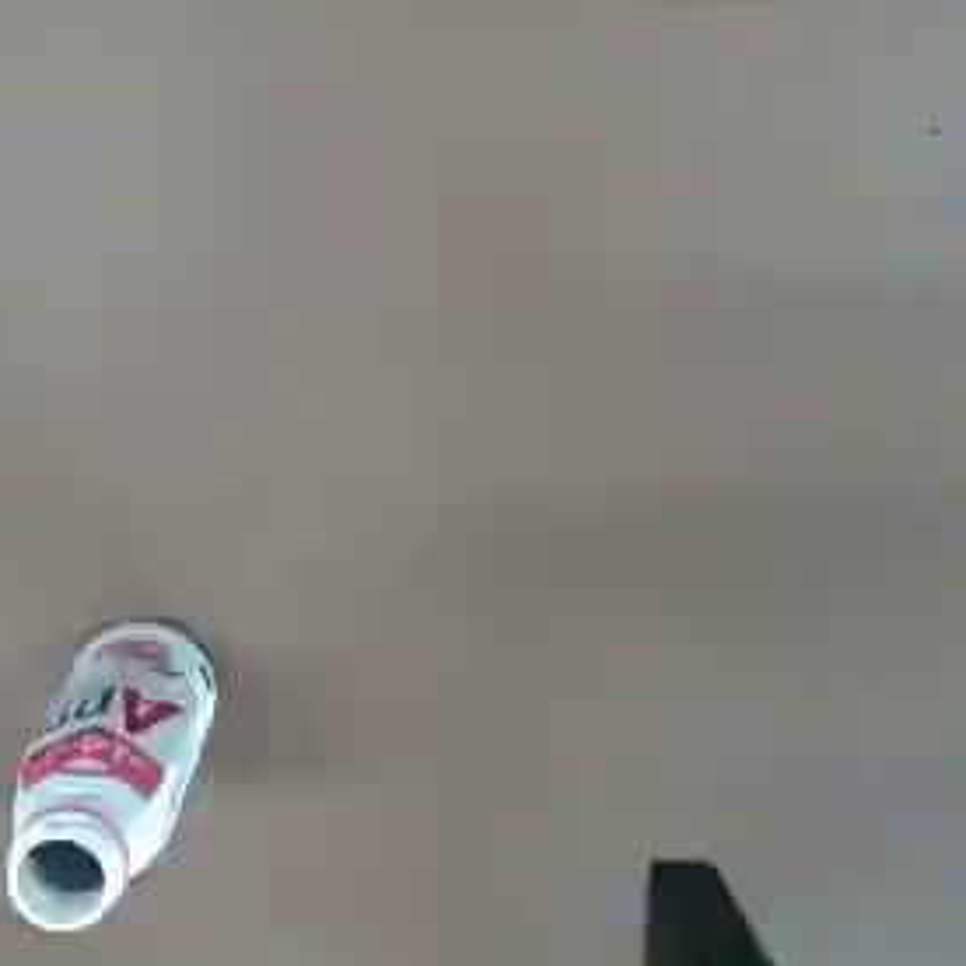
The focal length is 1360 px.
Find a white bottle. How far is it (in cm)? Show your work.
Position in the image: (103, 785)
Edge pixels: (31, 740), (175, 812)
Span in pixels = √((175 − 31)² + (812 − 740)²) = 161 px
Real span ≈ 6.1 cm
Depth = focal length × real span / span in pixels = 1360 × 6.1 / 161 = 51.5 cm
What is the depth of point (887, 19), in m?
0.590
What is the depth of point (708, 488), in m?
0.622
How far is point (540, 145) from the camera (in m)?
0.599
